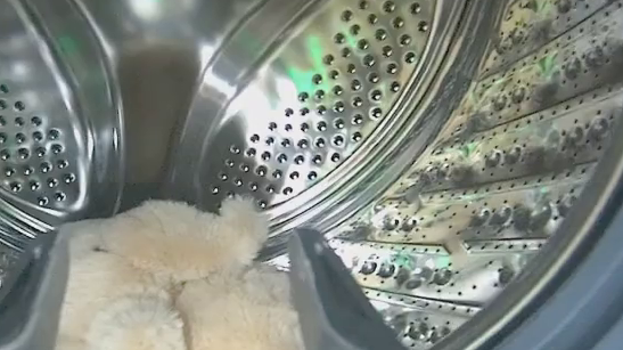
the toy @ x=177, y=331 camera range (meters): 0.297
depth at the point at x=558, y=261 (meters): 0.236
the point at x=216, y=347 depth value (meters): 0.309
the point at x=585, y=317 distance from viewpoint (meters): 0.218
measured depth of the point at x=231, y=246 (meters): 0.347
